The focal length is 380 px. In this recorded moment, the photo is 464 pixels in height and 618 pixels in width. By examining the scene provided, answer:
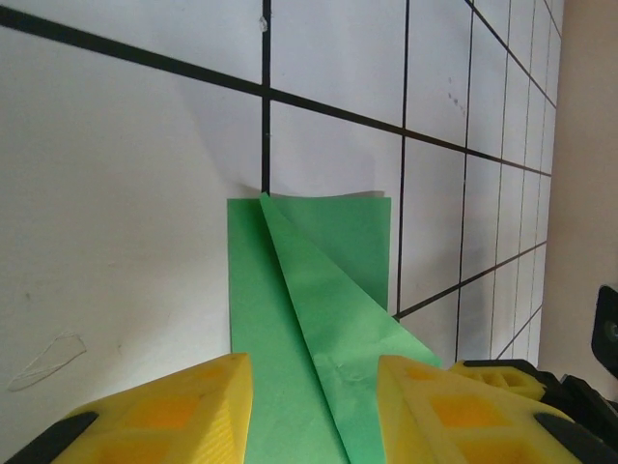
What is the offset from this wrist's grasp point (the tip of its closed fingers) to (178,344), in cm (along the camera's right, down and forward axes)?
(-3.8, -0.3, 1.4)

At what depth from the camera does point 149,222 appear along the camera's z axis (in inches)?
3.89

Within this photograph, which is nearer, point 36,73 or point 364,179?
point 36,73

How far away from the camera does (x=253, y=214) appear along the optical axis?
126 mm

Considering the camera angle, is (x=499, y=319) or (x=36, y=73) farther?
(x=499, y=319)

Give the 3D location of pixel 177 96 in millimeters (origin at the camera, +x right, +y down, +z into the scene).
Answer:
(-35, -37, 102)

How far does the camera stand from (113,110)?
9.0 cm

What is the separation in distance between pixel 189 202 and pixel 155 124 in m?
0.022

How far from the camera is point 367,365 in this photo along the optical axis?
0.176 meters

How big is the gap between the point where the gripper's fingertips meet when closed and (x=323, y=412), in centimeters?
8.2

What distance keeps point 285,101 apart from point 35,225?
0.086m

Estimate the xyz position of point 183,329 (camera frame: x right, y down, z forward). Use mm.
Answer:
(-35, 27, 109)

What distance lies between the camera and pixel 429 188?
0.233 meters

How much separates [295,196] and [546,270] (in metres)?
0.642

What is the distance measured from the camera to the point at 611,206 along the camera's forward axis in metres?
0.578

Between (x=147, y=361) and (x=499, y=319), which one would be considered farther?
(x=499, y=319)

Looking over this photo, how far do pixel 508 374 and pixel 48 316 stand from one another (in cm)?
20.7

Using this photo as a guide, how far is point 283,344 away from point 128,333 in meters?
0.060

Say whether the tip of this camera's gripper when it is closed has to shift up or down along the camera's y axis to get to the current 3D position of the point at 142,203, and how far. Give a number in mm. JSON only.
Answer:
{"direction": "up", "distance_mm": 42}

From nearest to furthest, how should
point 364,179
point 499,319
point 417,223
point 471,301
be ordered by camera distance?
1. point 364,179
2. point 417,223
3. point 471,301
4. point 499,319

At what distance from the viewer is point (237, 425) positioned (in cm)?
7.7

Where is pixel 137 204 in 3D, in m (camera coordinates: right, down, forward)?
(-0.043, -0.008, 0.096)

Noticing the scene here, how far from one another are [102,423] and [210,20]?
0.103 m

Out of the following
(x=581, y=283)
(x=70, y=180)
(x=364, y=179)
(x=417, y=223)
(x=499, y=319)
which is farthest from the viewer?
(x=581, y=283)

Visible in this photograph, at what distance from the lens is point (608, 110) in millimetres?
574

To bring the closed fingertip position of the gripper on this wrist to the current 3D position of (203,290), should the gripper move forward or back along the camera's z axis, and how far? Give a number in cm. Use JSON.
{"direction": "forward", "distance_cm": 2.0}

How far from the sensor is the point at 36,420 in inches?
3.24
